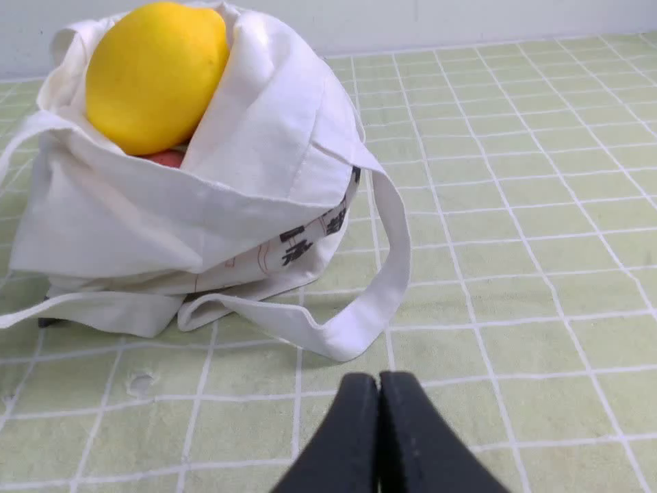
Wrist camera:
I'd like the distance from the camera to the surface at (400, 300). Measure in cm. Just the number. 35.2
Give the depth of the surface at (562, 405) relative to the camera. Measure in cm. Just the number. 29.8
Relative to the camera, is the surface at (87, 221) farther off than the surface at (594, 57)? (yes/no) no
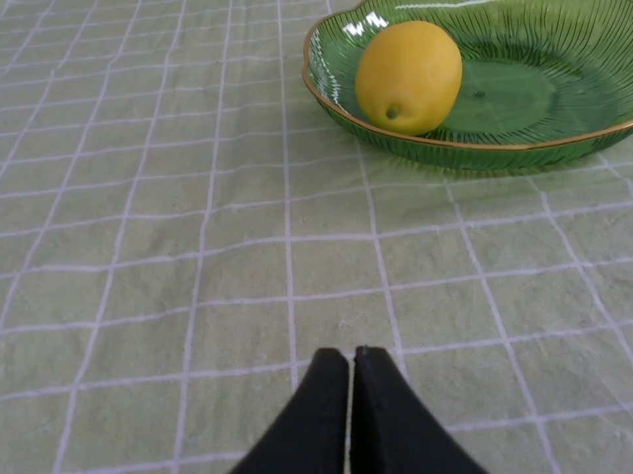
I'd like the distance from the camera to the surface at (209, 420). Measure in cm. Just the number. 25.2
Give the depth of the surface at (146, 19) relative to the camera. Measure in cm. Just the number. 59.8
Relative to the camera, is the surface at (250, 184) farther off than the surface at (551, 411)? (yes/no) yes
